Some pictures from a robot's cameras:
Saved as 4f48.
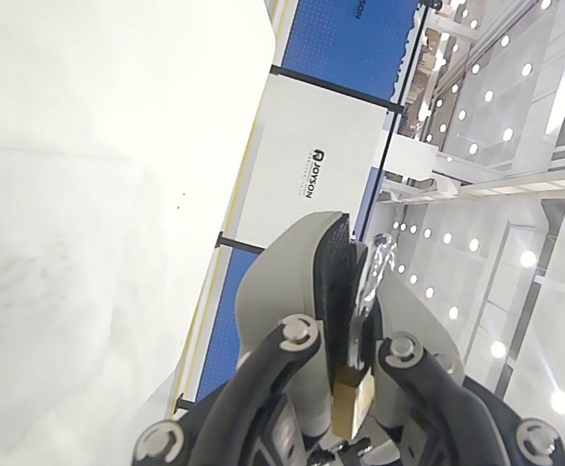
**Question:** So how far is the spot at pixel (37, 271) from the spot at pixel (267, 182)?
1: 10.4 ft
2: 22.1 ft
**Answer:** 1

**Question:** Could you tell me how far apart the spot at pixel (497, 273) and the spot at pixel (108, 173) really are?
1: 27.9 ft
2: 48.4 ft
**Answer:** 1

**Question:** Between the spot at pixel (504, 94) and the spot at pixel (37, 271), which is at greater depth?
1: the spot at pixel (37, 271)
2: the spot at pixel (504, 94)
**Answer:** 2

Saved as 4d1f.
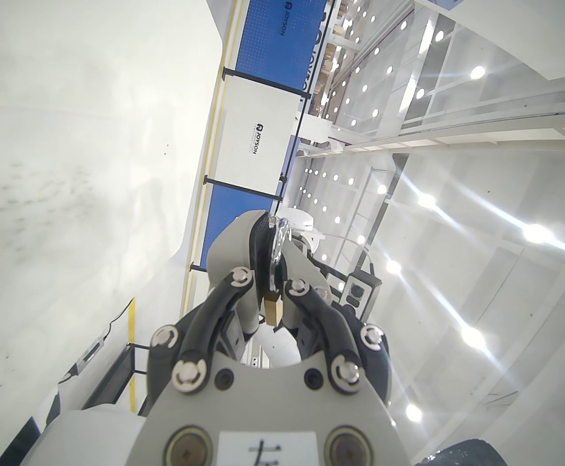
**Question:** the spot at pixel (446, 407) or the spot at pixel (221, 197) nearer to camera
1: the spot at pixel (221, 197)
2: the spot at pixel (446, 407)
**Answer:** 1

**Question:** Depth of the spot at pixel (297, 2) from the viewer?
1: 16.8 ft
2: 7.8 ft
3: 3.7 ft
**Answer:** 2

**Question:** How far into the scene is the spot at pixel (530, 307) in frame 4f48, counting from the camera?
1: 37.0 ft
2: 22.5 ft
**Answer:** 2

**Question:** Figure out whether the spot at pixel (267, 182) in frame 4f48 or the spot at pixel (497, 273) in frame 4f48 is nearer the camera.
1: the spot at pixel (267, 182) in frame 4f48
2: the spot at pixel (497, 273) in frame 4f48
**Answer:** 1

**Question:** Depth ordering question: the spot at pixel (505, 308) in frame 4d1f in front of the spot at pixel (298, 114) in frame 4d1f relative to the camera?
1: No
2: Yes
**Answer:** 1

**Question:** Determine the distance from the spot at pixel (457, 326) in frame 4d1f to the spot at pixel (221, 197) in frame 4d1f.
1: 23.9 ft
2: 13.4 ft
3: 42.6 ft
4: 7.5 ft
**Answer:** 1

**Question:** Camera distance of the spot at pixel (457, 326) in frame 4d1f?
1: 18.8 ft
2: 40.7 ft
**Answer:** 1

